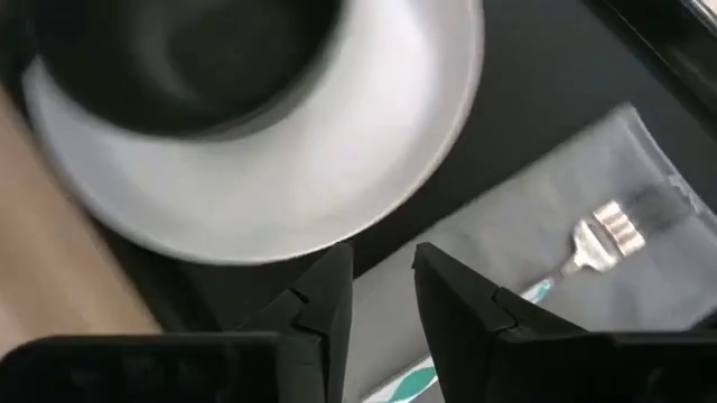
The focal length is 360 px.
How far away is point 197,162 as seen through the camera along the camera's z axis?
0.23 m

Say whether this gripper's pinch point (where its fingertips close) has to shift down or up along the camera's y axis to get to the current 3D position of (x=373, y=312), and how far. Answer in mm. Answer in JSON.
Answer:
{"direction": "down", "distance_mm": 48}

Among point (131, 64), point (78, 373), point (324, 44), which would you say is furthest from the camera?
point (131, 64)

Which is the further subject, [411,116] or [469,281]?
[411,116]

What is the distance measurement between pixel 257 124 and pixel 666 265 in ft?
0.80

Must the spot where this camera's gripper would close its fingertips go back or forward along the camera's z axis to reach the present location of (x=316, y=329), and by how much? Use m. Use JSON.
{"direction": "back", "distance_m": 0.048}

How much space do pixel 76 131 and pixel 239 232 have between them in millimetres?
113

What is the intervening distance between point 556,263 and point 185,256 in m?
0.21

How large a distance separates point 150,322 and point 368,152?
17.0cm

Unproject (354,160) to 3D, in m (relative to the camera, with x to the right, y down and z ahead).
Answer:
(-0.001, -0.025, 0.220)

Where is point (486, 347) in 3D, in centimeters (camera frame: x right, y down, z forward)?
(2.2, 2.4, 6.0)

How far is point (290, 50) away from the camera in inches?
8.93

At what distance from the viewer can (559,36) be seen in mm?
229

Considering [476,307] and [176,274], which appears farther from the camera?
[176,274]

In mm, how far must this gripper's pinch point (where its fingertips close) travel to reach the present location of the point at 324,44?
100

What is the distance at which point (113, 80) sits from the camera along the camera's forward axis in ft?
0.60

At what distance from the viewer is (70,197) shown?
23.3cm

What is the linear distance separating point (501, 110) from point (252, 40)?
162mm

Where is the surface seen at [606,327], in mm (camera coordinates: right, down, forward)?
(146, 73, 210)

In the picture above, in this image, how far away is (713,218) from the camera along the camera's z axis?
214 millimetres

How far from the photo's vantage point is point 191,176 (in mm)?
229

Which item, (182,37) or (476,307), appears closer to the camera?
(476,307)

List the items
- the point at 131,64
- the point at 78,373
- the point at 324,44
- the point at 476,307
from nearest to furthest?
the point at 78,373, the point at 476,307, the point at 324,44, the point at 131,64

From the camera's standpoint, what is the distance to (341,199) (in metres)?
0.21

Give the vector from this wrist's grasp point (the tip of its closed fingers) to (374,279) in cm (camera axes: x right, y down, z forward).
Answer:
(0.1, 2.8, 11.0)

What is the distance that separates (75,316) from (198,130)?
0.17 meters

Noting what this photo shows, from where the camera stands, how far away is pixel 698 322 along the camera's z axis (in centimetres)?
20.8
